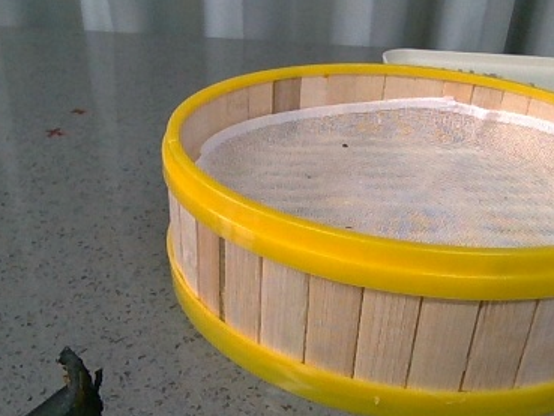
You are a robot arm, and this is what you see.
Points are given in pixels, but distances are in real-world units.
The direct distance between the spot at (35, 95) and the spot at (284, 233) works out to 0.399 metres.
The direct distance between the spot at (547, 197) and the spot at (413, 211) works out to 0.073 metres.
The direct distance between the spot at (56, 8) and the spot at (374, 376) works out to 0.713 metres.
